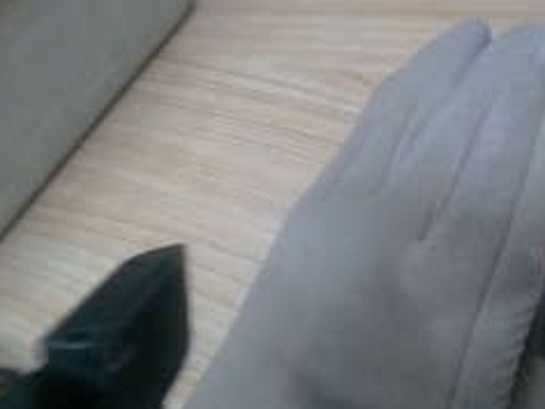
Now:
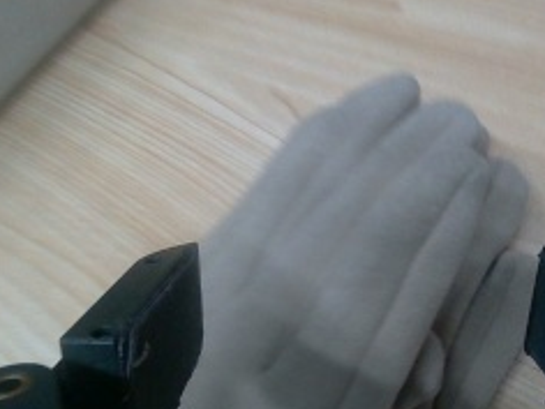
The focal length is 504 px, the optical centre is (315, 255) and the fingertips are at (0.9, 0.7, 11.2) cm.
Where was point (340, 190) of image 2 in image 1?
[426, 129]
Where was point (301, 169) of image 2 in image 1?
[382, 123]
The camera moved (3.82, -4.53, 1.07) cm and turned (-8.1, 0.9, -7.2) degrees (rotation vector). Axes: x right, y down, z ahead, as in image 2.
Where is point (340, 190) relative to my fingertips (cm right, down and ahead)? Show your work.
In image 1: (426, 129)
Lens distortion: small
Without the rotation = (426, 129) rotated by (8.1, -0.9, 7.2) degrees = (443, 66)
Shift in y = 66 - 190 = -124 px
Pixels from centre = 66 - 255 = -189 px
Depth = (focal length * move down - pixels from centre * move ahead) / shift = (504 * (-4.53) - (-189) * 1.07) / (-124) = (-2283.12 - (-202.23)) / (-124) = -2080.89 / (-124) = 16.8 cm
Right of the camera = (x - centre x) * depth / focal length = (340 - 315) * 16.8 / 504 = 0.8 cm
Down from the camera = (y - centre y) * depth / focal length = (190 - 255) * 16.8 / 504 = -2.2 cm
Offset = (right, down, depth) - fingertips = (0.8, -2.2, 16.8) - (0.9, 0.7, 11.2) = (-0.1, -2.9, 5.6) cm
Between the fingers? no
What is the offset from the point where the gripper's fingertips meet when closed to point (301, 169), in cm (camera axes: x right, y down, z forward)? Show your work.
In image 1: (382, 123)
Lens distortion: small
Without the rotation = (382, 123) rotated by (8.1, -0.9, 7.2) degrees = (398, 54)
Shift in y = 54 - 169 = -115 px
Pixels from centre = 54 - 255 = -201 px
Depth = (focal length * move down - pixels from centre * move ahead) / shift = (504 * (-4.53) - (-201) * 1.07) / (-115) = (-2283.12 - (-215.07)) / (-115) = -2068.05 / (-115) = 18.0 cm
Right of the camera = (x - centre x) * depth / focal length = (301 - 315) * 18.0 / 504 = -0.5 cm
Down from the camera = (y - centre y) * depth / focal length = (169 - 255) * 18.0 / 504 = -3.1 cm
Offset = (right, down, depth) - fingertips = (-0.5, -3.1, 18.0) - (0.9, 0.7, 11.2) = (-1.4, -3.8, 6.8) cm
Between the fingers? no
